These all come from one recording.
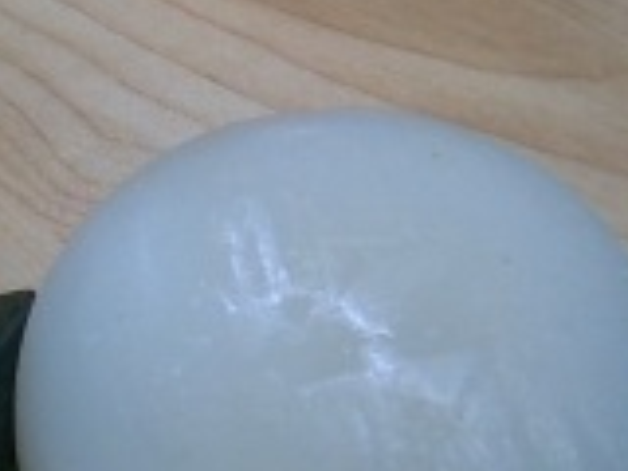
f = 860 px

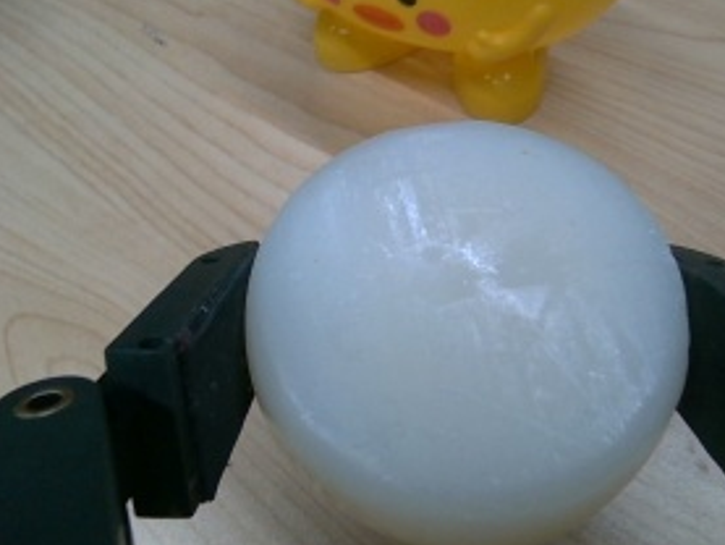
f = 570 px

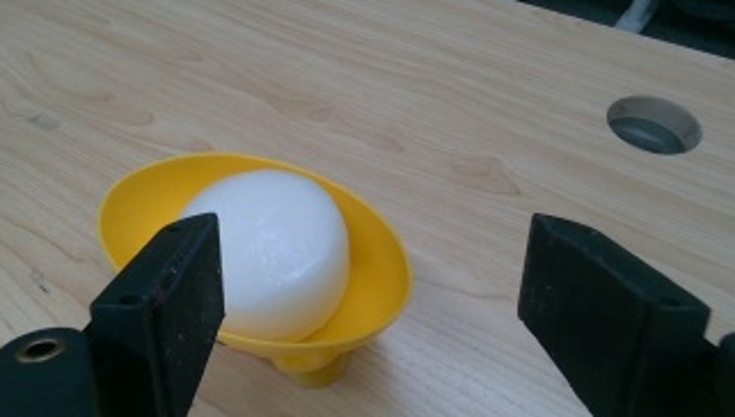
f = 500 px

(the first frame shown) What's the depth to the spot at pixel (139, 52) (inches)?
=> Around 5.9 inches.
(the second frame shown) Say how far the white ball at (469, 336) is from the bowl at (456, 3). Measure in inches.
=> Around 4.3 inches.
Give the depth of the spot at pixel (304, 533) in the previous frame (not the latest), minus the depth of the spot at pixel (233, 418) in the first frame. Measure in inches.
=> 2.5 inches.
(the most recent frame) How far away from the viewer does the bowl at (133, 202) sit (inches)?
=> Around 7.9 inches.
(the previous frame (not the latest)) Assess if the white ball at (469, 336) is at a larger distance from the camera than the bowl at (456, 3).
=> No.
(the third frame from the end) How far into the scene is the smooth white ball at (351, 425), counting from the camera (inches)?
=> Around 2.8 inches.
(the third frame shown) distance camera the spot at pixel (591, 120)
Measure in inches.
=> Around 11.9 inches.
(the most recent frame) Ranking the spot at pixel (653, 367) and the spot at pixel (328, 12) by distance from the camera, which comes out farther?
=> The spot at pixel (328, 12).
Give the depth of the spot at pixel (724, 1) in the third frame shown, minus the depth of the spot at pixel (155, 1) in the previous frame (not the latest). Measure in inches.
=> 52.5 inches.
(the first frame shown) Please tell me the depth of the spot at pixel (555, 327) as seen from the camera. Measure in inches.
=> Around 3.0 inches.
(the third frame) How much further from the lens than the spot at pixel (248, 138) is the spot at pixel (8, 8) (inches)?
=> Around 3.9 inches.
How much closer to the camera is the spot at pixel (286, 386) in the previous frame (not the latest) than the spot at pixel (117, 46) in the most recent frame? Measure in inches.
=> 11.1 inches.
